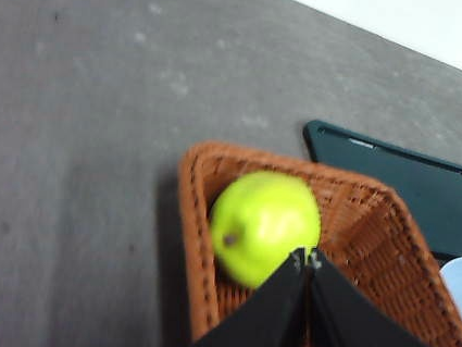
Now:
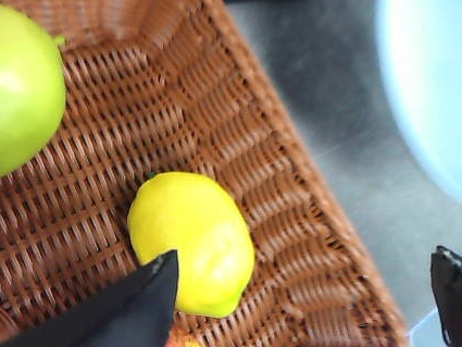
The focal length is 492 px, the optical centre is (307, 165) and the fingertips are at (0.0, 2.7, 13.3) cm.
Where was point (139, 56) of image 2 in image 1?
[344, 259]
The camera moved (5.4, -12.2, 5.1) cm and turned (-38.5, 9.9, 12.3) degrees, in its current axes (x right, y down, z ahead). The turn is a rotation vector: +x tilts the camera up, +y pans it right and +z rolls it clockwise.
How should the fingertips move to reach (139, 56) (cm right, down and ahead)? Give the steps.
In image 1: (344, 259)
Lens distortion: small
Without the rotation = (344, 259) rotated by (38.5, -9.9, -12.3) degrees = (237, -93)
Parallax in y = -93 − 56 = -149 px
Pixels from centre = -93 − 165 = -258 px
Depth = (focal length × move down − pixels from centre × move ahead) ÷ parallax = (492 × (-12.2) − (-258) × 5.1) ÷ (-149) = (-6002.4 − (-1315.8)) ÷ (-149) = -4686.6 ÷ (-149) = 31.5 cm
Right of the camera = (x − centre x) × depth ÷ focal length = (139 − 307) × 31.5 ÷ 492 = -10.8 cm
Down from the camera = (y − centre y) × depth ÷ focal length = (56 − 165) × 31.5 ÷ 492 = -7.0 cm
Offset = (right, down, depth) − fingertips = (-10.8, -7.0, 31.5) − (0.0, 2.7, 13.3) = (-10.8, -9.7, 18.2) cm
Would closing now pinch that exact spot? no
